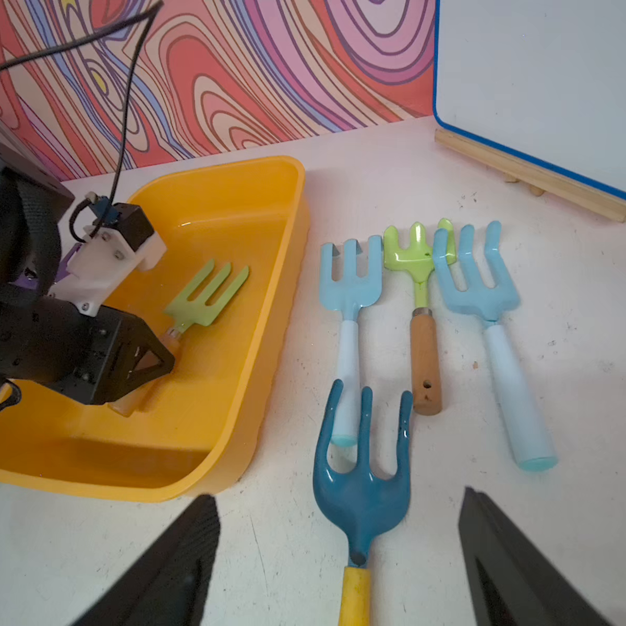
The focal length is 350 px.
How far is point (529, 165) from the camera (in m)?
0.351
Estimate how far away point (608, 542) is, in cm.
21.6
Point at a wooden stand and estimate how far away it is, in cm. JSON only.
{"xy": [543, 181], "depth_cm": 34.2}
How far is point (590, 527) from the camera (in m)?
0.222
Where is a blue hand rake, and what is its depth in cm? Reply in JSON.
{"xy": [481, 301], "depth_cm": 31.5}
